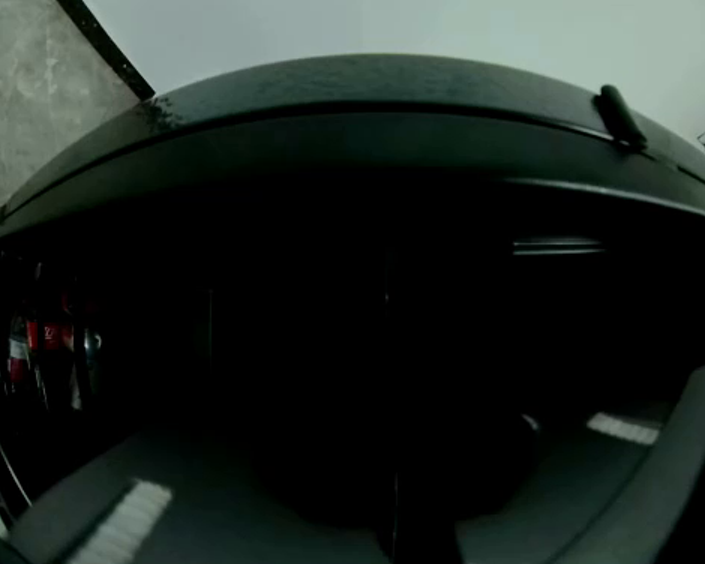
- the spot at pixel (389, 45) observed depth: 15.6 in.
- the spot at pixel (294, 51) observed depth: 17.1 in.
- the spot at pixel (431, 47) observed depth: 15.0 in.
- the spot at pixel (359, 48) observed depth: 16.3 in.
